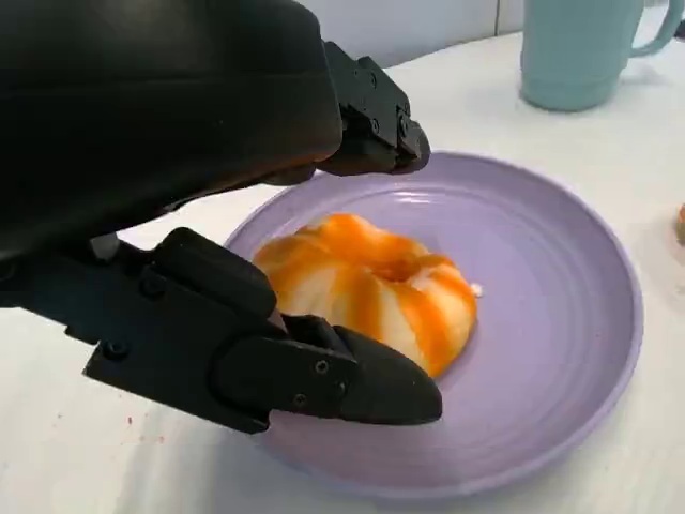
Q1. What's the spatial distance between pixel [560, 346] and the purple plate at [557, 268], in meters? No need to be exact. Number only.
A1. 0.04

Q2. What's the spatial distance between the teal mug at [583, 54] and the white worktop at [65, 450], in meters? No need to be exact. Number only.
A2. 0.38

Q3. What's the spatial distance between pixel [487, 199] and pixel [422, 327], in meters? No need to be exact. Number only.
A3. 0.10

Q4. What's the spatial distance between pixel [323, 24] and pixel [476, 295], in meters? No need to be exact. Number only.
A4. 0.32

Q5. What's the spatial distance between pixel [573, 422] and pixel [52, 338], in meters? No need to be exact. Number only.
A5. 0.28

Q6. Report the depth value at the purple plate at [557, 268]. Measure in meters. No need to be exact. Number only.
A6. 0.20

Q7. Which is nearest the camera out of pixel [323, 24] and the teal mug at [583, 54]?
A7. teal mug at [583, 54]

